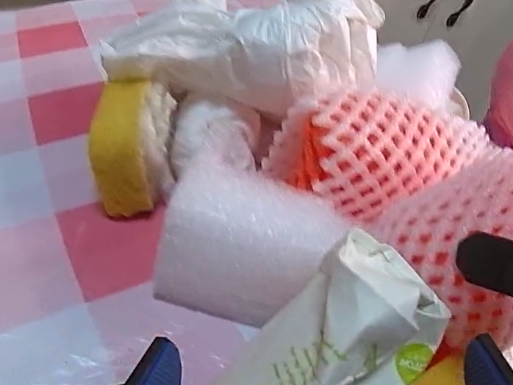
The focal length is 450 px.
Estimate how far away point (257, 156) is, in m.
0.245
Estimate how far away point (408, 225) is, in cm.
17.6
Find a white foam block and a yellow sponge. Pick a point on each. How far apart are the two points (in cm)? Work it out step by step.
White foam block: at (246, 239), depth ≈ 16.7 cm
Yellow sponge: at (132, 117), depth ≈ 17.9 cm
Difference in the image plane ≈ 7.5 cm
Depth difference = 17.9 − 16.7 = 1.2 cm
Distance = √(difference in the image plane² + depth difference²) = √(7.5² + 1.2²) = 7.6 cm
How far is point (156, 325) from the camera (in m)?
0.179
